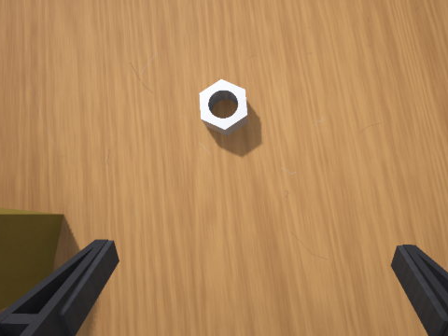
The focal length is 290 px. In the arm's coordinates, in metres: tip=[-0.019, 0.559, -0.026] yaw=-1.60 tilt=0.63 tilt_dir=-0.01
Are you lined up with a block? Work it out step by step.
Block: pixel (3, 256)
Spot straight below the gripper: (257, 237)
Offset right in the image ≈ -0.112 m
Offset up in the image ≈ -0.007 m
Image right, in the arm's axes = (cos(yaw), sin(yaw)) = (cos(-1.60), sin(-1.60)) = (-0.029, -1.000)
Image up, in the arm's axes = (-sin(yaw), cos(yaw)) = (1.000, -0.029)
Move = offset right · image right + offset up · image up = -0.112 · (-0.029, -1.000) + (-0.007) · (1.000, -0.029) = (-0.004, 0.112) m
Goal = tip + move = (-0.019, 0.559) + (-0.004, 0.112) = (-0.023, 0.671) m
Distance to move = √((-0.004)² + 0.112²) = 0.112 m
Lined up (within 0.02 m)? 0.112 ≥ 0.02, so no
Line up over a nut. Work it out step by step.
Nut: pixel (218, 95)
Spot straight below the gripper: (257, 237)
Offset right in the image ≈ -0.023 m
Offset up in the image ≈ 0.081 m
Image right, in the arm's axes = (cos(yaw), sin(yaw)) = (cos(-1.60), sin(-1.60)) = (-0.029, -1.000)
Image up, in the arm's axes = (-sin(yaw), cos(yaw)) = (1.000, -0.029)
Move = offset right · image right + offset up · image up = -0.023 · (-0.029, -1.000) + 0.081 · (1.000, -0.029) = (0.082, 0.021) m
Goal = tip + move = (-0.019, 0.559) + (0.082, 0.021) = (0.063, 0.580) m
Distance to move = √(0.082² + 0.021²) = 0.085 m
Lined up already (within 0.02 m)? 0.085 ≥ 0.02, so no
